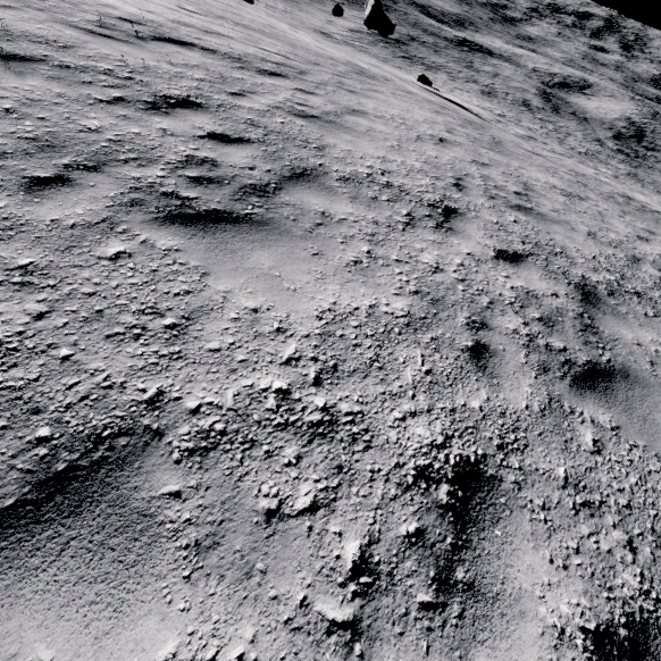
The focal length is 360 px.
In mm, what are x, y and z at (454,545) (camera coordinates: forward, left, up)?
(2106, -693, -1202)

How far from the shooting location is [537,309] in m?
4.25

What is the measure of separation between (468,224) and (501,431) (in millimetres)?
3421

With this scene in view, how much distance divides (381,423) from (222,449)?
105 cm

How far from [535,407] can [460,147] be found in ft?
24.2

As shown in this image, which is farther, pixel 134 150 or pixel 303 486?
pixel 134 150

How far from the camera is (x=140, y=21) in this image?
7.79 m

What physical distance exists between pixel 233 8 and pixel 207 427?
1964 cm

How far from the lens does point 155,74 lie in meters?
5.49

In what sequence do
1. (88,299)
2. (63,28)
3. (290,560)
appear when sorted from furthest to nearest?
(63,28) → (88,299) → (290,560)

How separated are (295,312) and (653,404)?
12.1 feet

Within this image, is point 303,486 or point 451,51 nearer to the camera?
point 303,486

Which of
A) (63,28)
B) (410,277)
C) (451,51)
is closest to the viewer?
(410,277)

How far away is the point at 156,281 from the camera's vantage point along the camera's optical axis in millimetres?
2731

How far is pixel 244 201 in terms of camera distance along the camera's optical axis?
3840 millimetres

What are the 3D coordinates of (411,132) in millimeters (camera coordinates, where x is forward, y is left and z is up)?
(7925, -1780, 4383)

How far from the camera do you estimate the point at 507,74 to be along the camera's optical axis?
64.1 meters

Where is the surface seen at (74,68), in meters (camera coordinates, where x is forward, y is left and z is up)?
(4.79, 3.55, 3.63)

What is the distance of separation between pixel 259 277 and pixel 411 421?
1.70 meters

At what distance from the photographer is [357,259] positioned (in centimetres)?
376

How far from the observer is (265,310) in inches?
113

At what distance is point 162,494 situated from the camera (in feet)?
5.96
